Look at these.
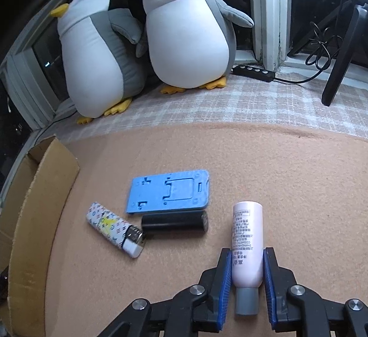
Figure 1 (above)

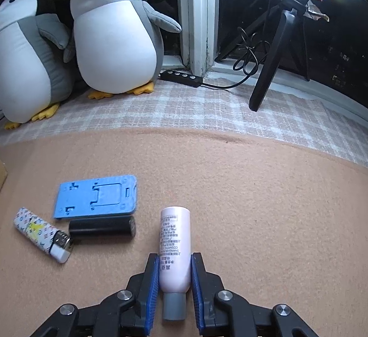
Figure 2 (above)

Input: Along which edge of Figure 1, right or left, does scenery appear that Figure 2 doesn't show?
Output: left
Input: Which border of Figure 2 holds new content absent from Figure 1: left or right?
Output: right
